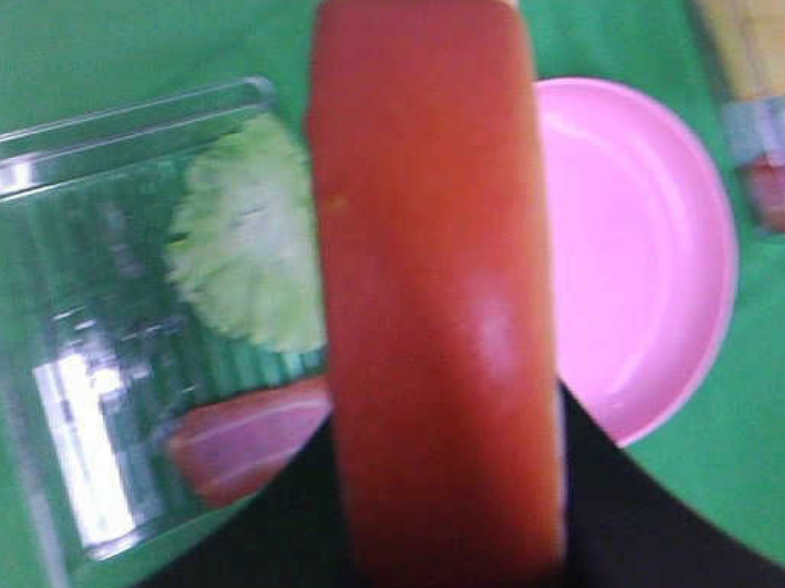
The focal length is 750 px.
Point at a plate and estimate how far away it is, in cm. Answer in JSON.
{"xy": [644, 247], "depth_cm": 45.0}
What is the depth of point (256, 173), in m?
0.39
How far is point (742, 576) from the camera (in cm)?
6.3
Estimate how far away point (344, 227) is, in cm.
6.0
